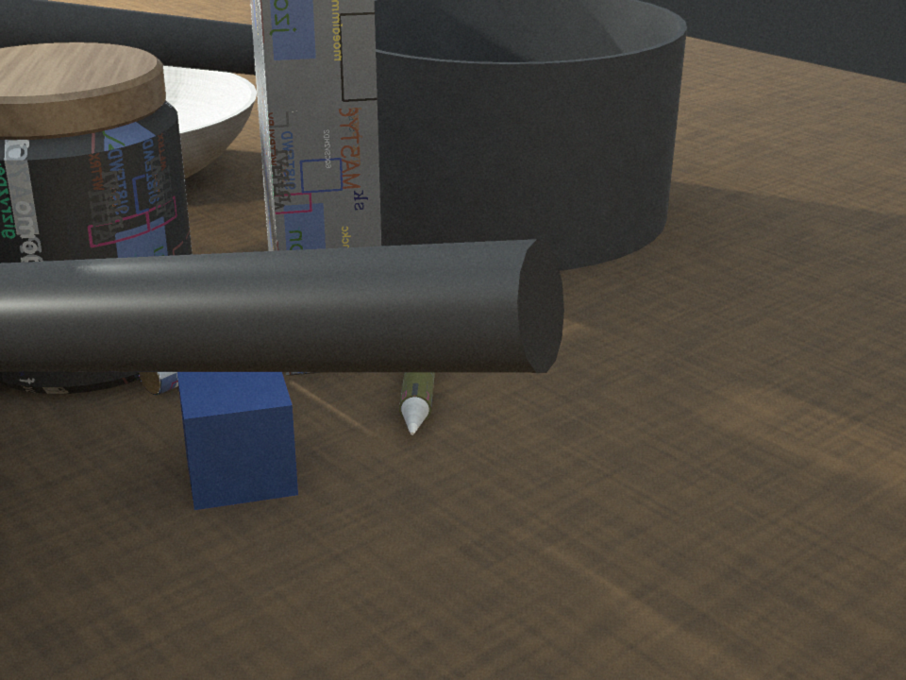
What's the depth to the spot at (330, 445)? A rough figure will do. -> 0.43 metres
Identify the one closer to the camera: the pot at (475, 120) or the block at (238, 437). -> the block
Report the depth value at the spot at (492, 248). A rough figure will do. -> 0.20 metres
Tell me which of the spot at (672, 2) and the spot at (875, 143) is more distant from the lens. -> the spot at (672, 2)
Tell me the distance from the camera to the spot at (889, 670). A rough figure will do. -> 0.32 metres
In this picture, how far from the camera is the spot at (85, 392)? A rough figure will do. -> 0.46 metres
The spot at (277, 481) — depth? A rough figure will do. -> 0.39 metres
